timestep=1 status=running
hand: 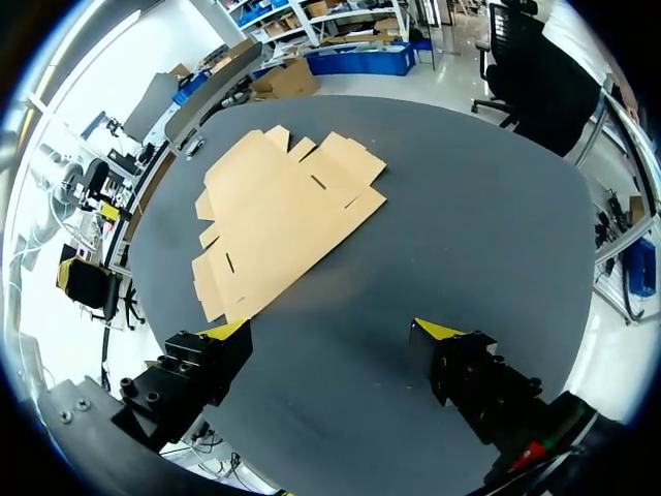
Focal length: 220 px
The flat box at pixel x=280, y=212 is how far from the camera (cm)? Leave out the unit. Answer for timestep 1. 33.1
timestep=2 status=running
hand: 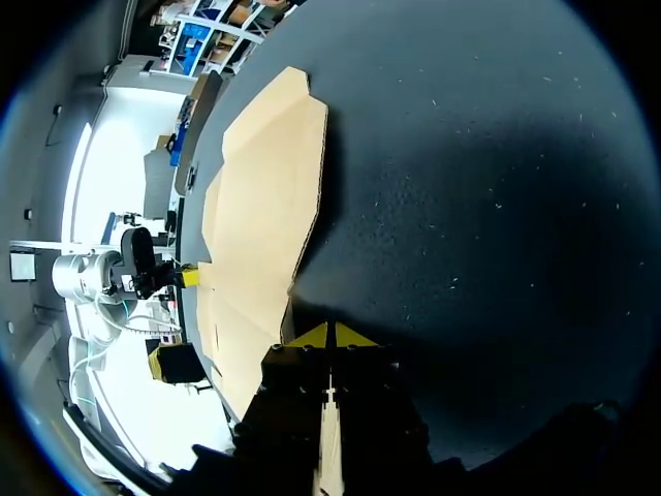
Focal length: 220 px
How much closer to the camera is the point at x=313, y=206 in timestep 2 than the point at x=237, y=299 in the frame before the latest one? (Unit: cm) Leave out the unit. 19.2
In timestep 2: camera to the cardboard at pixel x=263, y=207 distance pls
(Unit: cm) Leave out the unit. 15.3
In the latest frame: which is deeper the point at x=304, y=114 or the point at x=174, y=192 point at x=174, y=192
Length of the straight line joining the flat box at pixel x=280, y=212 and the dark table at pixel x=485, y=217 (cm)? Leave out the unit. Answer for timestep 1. 29.5
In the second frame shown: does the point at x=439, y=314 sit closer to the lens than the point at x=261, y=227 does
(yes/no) yes
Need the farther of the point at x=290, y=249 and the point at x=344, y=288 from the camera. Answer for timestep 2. point at x=290, y=249
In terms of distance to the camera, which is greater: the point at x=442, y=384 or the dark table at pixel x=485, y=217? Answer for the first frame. dark table at pixel x=485, y=217
